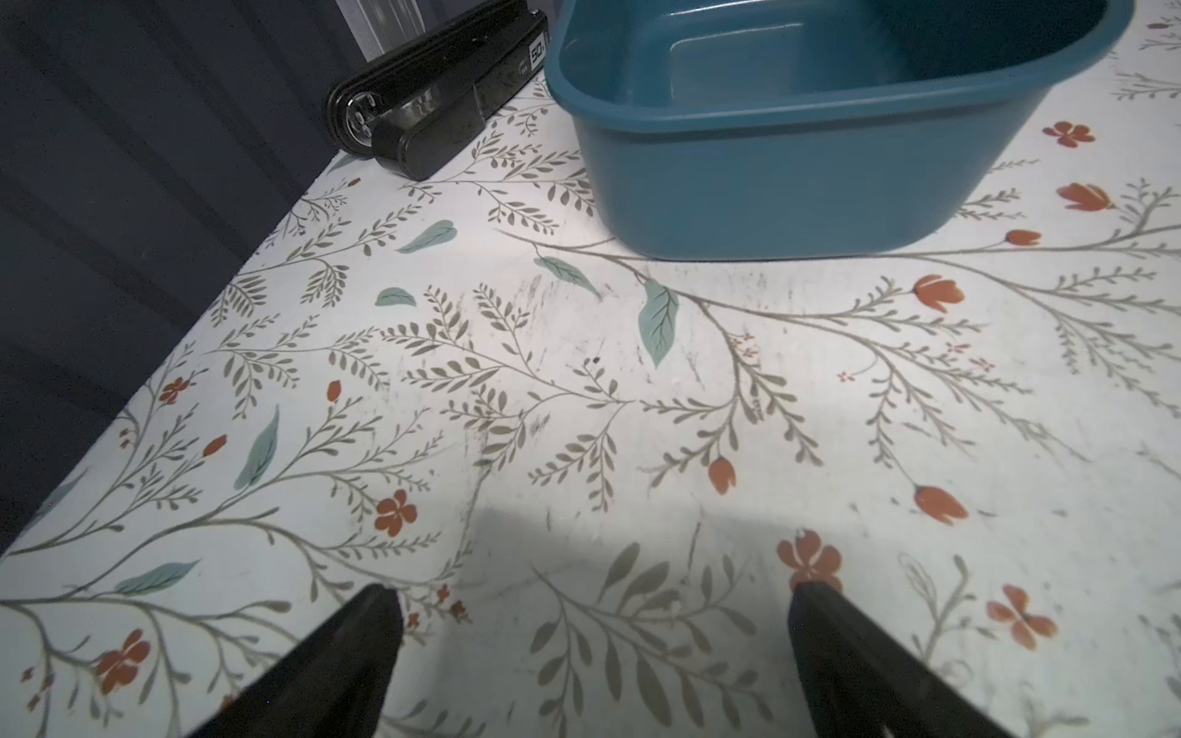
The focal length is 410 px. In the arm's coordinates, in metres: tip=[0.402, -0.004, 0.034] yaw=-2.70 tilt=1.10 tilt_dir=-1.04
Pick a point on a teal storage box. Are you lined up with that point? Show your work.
Teal storage box: at (785, 129)
Spot straight below the gripper: (604, 614)
Gap right in the picture ≈ 0.063 m
Gap up in the picture ≈ 0.103 m
Picture right, in the arm's axes = (cos(yaw), sin(yaw)) = (cos(-2.70), sin(-2.70)) = (-0.904, -0.427)
Picture up, in the arm's axes = (-sin(yaw), cos(yaw)) = (0.427, -0.904)
Move = gap right * picture right + gap up * picture up = 0.063 * (-0.904, -0.427) + 0.103 * (0.427, -0.904) = (-0.013, -0.120) m
New position = tip + move = (0.402, -0.004) + (-0.013, -0.120) = (0.389, -0.124) m
Distance to move = sqrt((-0.013)^2 + (-0.120)^2) = 0.121 m
Lined up (within 0.02 m)? 0.121 >= 0.02, so no
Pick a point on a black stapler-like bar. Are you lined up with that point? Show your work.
Black stapler-like bar: at (412, 109)
Spot straight below the gripper: (604, 614)
Gap right in the picture ≈ -0.100 m
Gap up in the picture ≈ 0.234 m
Picture right, in the arm's axes = (cos(yaw), sin(yaw)) = (cos(-2.70), sin(-2.70)) = (-0.904, -0.427)
Picture up, in the arm's axes = (-sin(yaw), cos(yaw)) = (0.427, -0.904)
Move = gap right * picture right + gap up * picture up = -0.100 * (-0.904, -0.427) + 0.234 * (0.427, -0.904) = (0.190, -0.169) m
New position = tip + move = (0.402, -0.004) + (0.190, -0.169) = (0.592, -0.173) m
Distance to move = sqrt(0.190^2 + (-0.169)^2) = 0.254 m
Lined up (within 0.02 m)? 0.254 >= 0.02, so no
